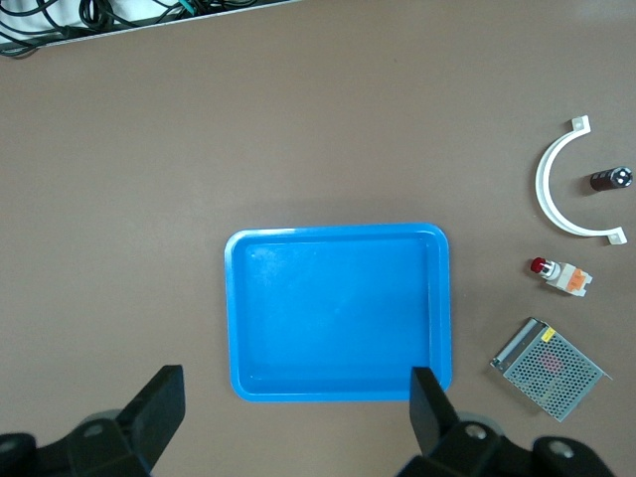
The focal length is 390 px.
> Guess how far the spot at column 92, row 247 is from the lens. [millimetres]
623 mm
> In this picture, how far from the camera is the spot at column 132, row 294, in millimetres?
622 mm
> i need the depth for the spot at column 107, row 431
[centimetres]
10.4 cm
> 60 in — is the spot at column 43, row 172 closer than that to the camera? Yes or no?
yes
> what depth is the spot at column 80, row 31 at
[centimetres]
61.8 cm
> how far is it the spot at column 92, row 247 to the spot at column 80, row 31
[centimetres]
35.1 cm
